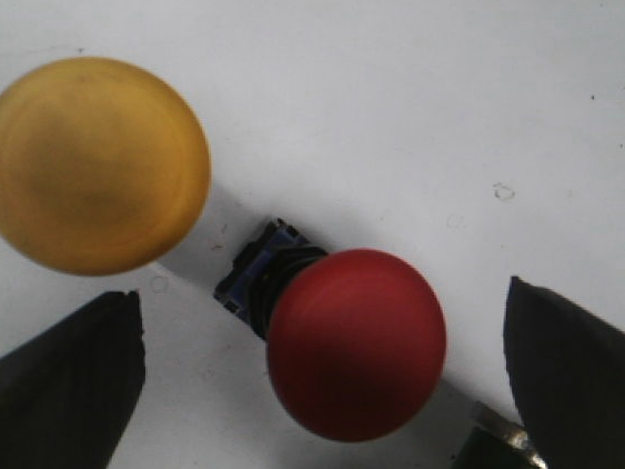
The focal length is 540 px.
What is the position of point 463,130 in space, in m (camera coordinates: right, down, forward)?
(0.056, -0.038, 0.199)

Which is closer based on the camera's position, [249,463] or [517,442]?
[517,442]

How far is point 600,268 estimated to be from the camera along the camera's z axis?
8.66 inches

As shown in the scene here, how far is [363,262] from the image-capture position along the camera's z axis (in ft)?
0.366

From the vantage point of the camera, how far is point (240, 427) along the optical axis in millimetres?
182

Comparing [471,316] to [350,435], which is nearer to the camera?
[350,435]

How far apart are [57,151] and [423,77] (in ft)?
0.451

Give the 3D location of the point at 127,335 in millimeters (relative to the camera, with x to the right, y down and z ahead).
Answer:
(-33, 18, 100)

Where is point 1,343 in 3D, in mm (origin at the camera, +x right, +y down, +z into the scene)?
(-89, 31, 161)

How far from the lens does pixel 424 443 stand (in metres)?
0.199

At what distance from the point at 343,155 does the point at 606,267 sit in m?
0.121

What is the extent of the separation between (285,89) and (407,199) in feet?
0.190

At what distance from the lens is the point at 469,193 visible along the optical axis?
0.201m

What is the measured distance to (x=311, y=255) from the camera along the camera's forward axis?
0.483 ft

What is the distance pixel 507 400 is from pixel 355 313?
12.7 cm

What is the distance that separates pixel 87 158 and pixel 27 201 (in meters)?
0.012

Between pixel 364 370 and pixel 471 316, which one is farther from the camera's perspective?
pixel 471 316

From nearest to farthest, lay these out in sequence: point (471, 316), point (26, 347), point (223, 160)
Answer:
point (26, 347) < point (223, 160) < point (471, 316)

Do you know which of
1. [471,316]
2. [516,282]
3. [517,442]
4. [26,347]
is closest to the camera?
[26,347]

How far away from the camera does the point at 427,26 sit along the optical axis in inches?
7.58

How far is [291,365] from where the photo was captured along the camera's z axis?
107 millimetres

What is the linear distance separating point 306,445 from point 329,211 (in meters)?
0.079

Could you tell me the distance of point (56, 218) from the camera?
0.093 metres
